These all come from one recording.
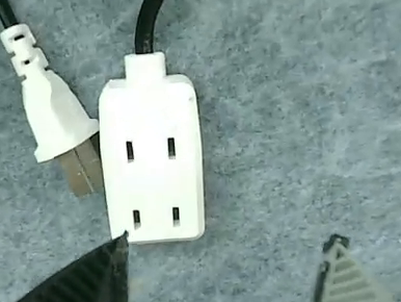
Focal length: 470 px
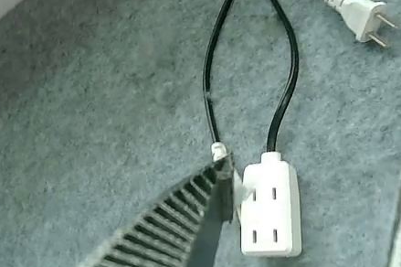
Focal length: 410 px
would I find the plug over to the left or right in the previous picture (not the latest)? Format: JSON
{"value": "left"}
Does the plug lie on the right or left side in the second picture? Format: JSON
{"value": "right"}
